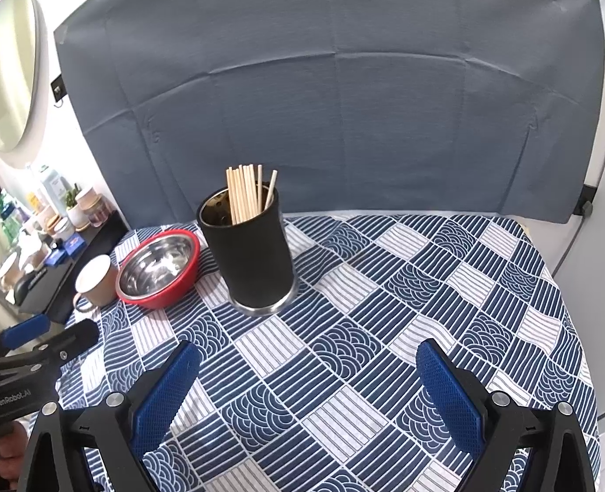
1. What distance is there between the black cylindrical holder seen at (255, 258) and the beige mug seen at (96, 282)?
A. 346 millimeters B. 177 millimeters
A.
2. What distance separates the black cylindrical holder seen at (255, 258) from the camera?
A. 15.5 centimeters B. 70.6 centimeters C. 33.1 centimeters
C.
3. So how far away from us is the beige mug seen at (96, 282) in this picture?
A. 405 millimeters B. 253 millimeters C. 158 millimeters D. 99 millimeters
A.
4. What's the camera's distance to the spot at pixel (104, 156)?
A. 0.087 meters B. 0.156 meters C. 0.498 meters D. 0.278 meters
C.
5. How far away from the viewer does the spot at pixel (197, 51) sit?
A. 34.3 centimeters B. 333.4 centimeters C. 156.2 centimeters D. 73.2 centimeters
A.
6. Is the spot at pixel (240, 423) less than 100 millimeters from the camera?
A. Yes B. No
B.
